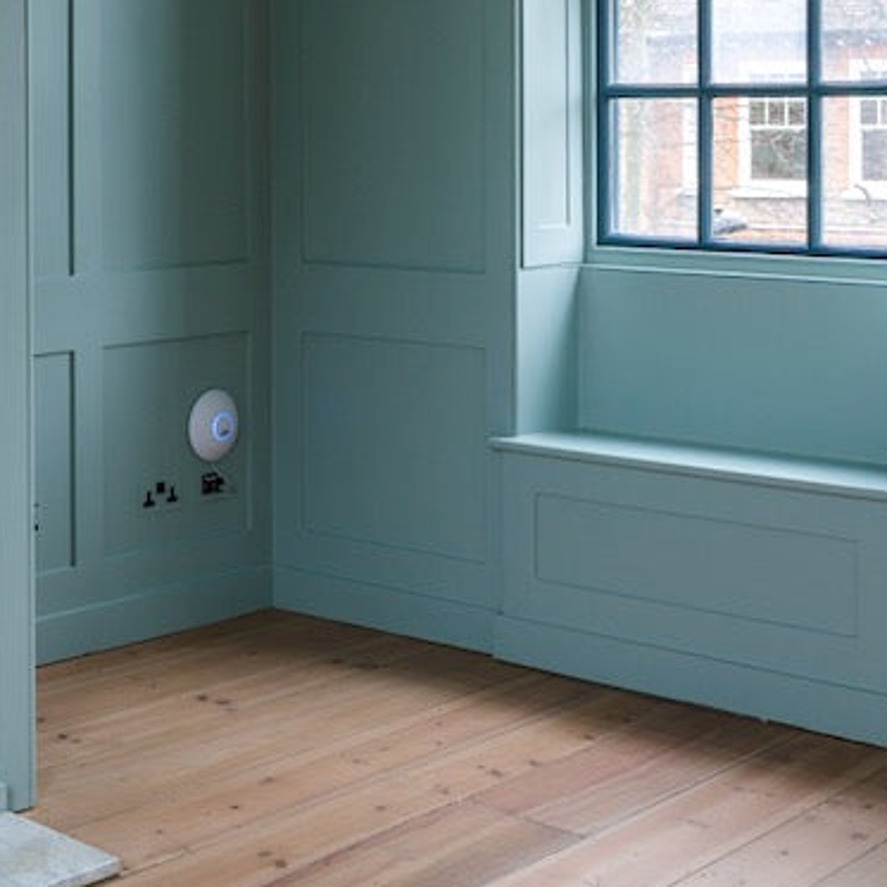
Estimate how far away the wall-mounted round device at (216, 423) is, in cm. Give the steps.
Edges: (215, 389), (215, 466)
Actual span ~ 21.3 cm
Span in the image = 466 - 389 = 77 px
Focal length ~ 2020 px
Depth = focal length * actual span / span in the image = 2020 * 21.3 / 77 = 558.8 cm
